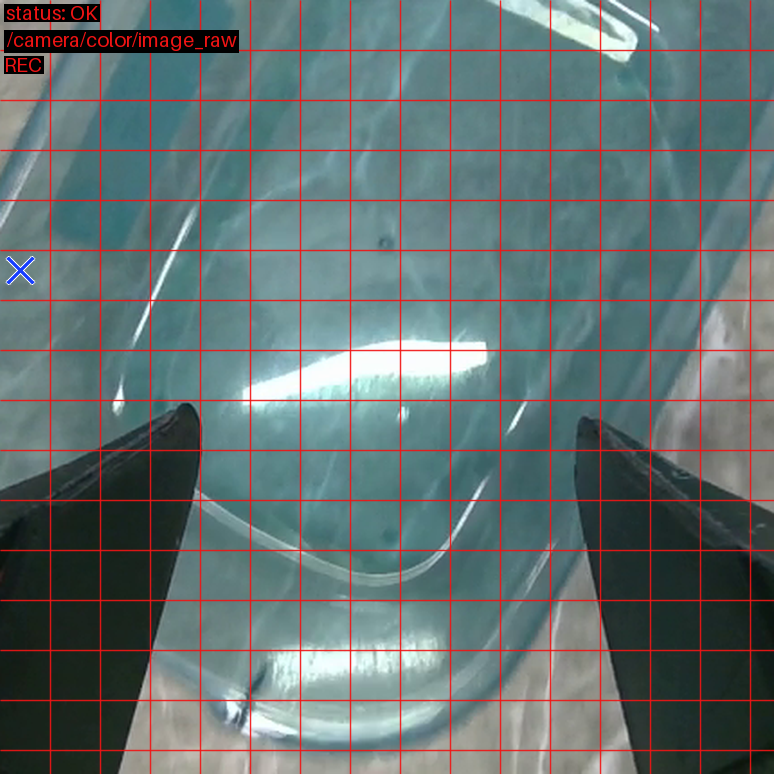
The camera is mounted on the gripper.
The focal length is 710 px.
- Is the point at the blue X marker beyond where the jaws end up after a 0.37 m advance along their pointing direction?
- No
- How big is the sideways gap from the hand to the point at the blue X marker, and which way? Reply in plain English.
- With respect to the gripper tips, the lateral displacement of the point at the blue X marker is 0.194 m left.
